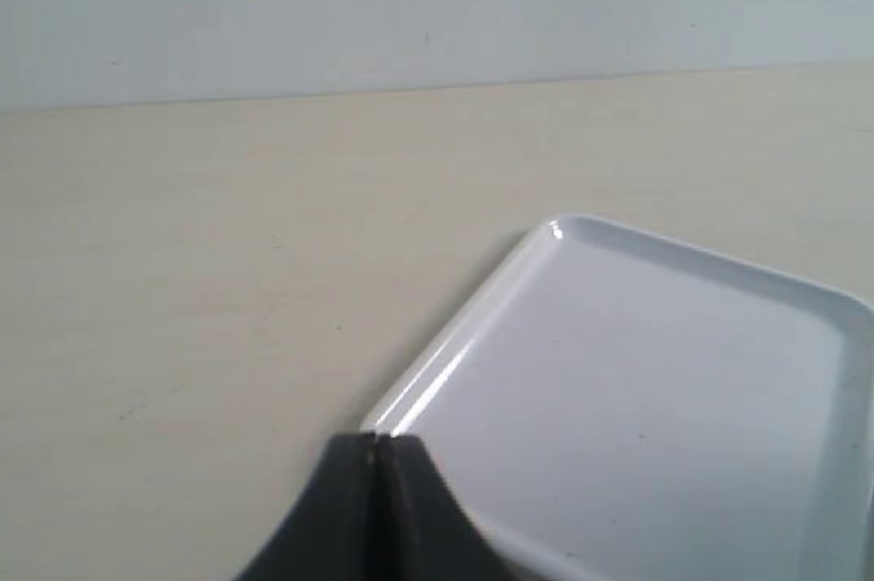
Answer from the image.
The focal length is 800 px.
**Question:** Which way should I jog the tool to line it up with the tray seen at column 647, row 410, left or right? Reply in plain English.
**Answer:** I'd say right.

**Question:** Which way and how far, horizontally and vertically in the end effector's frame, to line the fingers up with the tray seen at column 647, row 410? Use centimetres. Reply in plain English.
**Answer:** It's 12.9 centimeters right and 12.2 centimeters down.

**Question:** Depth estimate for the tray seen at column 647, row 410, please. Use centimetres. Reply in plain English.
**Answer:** Roughly 38.5 centimeters from the viewpoint.

